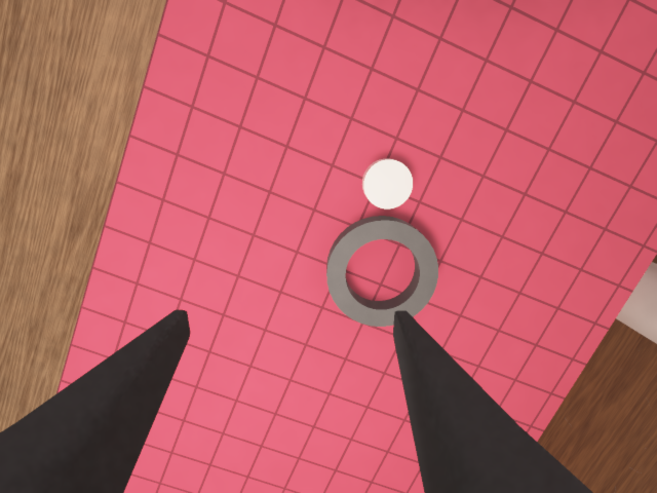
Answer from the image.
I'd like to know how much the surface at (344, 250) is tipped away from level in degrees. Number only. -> 0
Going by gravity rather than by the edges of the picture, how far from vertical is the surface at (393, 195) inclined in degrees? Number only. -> 90
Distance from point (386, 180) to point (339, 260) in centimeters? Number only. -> 9.2
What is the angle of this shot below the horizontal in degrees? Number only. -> 75
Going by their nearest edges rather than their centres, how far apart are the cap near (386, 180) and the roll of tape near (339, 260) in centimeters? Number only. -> 1.0
